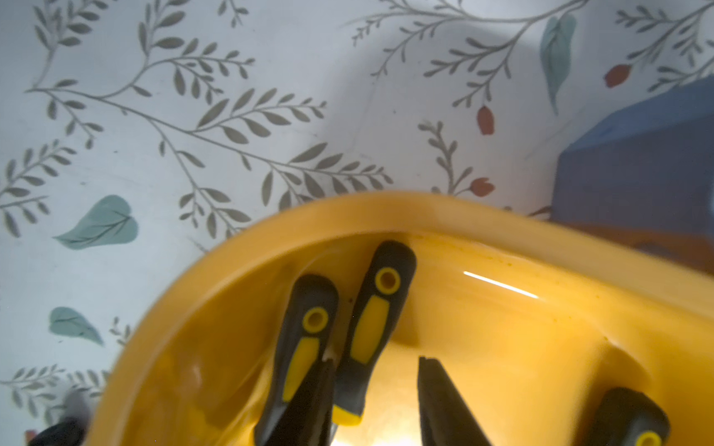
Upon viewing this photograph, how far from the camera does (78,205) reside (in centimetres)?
11.4

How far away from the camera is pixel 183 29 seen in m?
0.107

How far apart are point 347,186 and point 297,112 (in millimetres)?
32

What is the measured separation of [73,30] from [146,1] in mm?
30

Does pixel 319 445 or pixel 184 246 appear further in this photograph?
pixel 184 246

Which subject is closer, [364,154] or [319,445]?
[319,445]

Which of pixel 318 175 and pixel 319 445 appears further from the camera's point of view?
pixel 318 175

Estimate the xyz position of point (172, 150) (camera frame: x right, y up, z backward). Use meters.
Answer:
(-0.070, 0.026, -0.110)

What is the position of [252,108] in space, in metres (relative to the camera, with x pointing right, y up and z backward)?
(-0.039, 0.041, -0.107)

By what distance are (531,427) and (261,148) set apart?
145mm

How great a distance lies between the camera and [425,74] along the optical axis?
102 mm

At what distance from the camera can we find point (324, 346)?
9.7 cm

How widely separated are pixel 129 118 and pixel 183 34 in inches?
1.43

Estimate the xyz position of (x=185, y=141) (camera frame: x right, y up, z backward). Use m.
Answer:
(-0.065, 0.029, -0.110)

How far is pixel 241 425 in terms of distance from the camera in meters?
0.105

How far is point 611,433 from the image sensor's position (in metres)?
0.092

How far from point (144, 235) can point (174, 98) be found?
0.050 meters

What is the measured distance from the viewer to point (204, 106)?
10.8cm

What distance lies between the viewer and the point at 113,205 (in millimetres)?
113

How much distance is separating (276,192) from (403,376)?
0.083 metres

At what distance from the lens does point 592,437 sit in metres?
0.097
